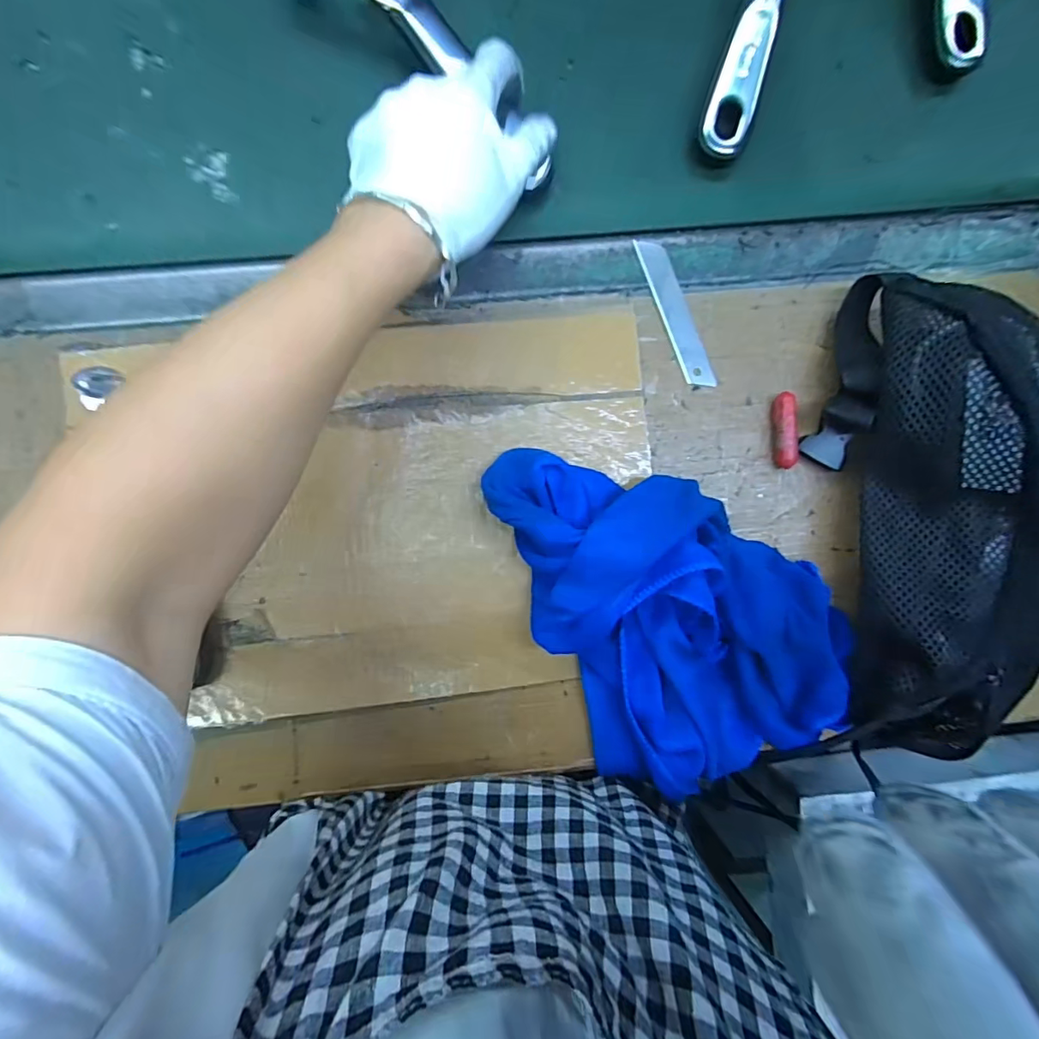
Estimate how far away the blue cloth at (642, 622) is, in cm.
30.9
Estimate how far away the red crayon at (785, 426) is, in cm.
33.3
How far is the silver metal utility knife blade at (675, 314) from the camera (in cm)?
33.3
